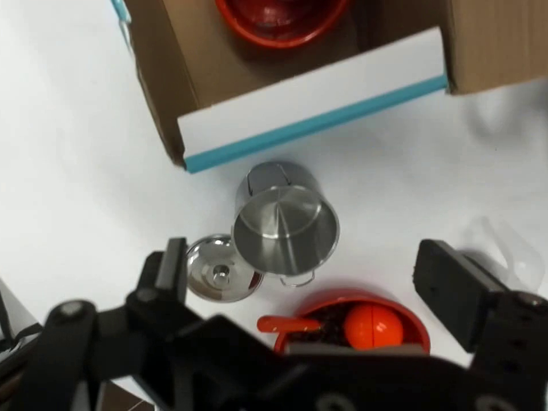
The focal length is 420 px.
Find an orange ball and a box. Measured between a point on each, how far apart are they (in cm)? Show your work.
Orange ball: at (374, 326), depth ≈ 42.4 cm
Box: at (312, 97), depth ≈ 22.0 cm
Gap in the image plane ≈ 20.9 cm
Depth gap = 42.4 - 22.0 = 20.4 cm
Total distance = sqrt(gap in the image plane^2 + depth gap^2) = sqrt(20.9^2 + 20.4^2) = 29.2 cm
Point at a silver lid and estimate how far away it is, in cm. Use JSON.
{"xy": [221, 277], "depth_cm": 46.8}
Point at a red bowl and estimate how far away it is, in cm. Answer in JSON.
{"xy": [340, 298], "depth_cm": 42.5}
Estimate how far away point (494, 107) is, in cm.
37.5
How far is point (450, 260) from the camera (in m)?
0.14
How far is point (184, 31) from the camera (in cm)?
36.0
